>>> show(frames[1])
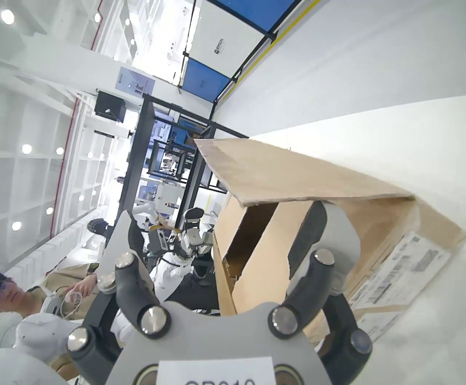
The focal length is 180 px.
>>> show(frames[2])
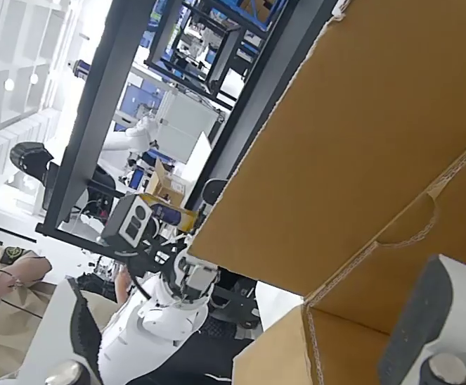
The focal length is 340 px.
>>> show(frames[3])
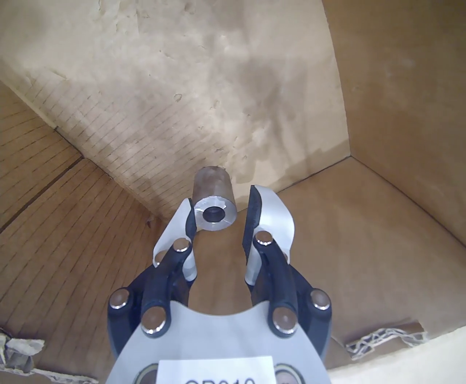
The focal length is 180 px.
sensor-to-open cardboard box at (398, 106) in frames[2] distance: 20 centimeters
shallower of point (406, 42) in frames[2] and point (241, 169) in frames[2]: point (406, 42) in frames[2]
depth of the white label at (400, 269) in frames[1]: 16 centimeters
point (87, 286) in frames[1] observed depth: 77 centimeters
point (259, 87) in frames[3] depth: 13 centimeters
